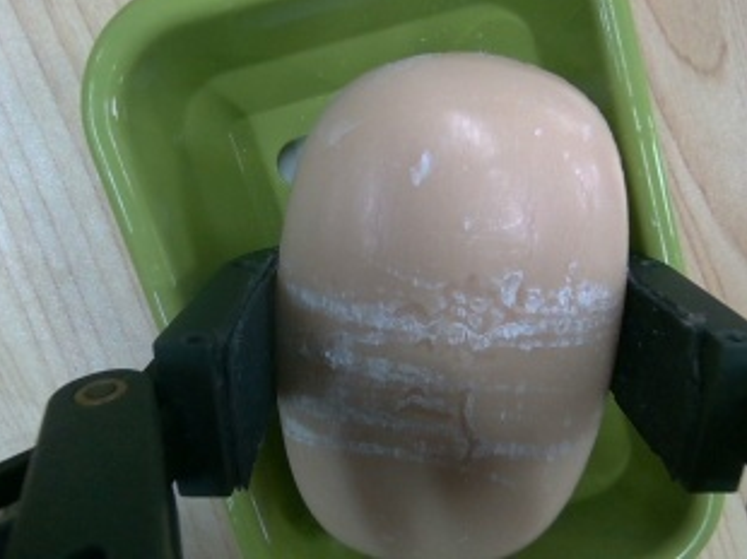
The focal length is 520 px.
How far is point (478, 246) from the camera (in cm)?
7.5
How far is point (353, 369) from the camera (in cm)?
8.1
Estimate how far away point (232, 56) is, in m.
0.10
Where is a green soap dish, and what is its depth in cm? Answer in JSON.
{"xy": [225, 59], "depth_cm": 9.9}
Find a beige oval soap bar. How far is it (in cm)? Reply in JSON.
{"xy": [456, 239], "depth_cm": 7.4}
